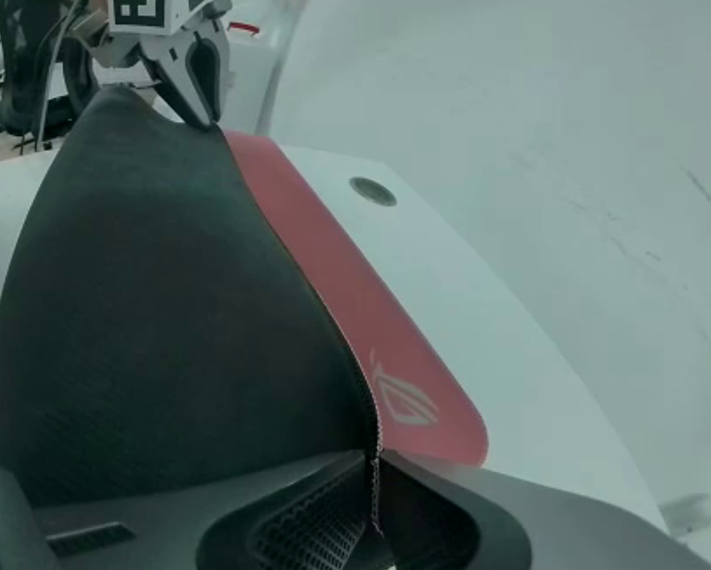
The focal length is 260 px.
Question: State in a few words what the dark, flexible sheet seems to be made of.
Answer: Fabric with a rubbery backing

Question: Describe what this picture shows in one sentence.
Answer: A gripper holds the edge of a dark, flexible mat that is folded back to show a reddish underside with a pale emblem, on a white table, while another gripper is visible at the top.

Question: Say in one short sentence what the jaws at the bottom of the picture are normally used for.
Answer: They are used for gripping and holding objects.

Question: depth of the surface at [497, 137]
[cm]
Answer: 40.7 centimeters

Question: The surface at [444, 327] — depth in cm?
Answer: 21.4 centimeters

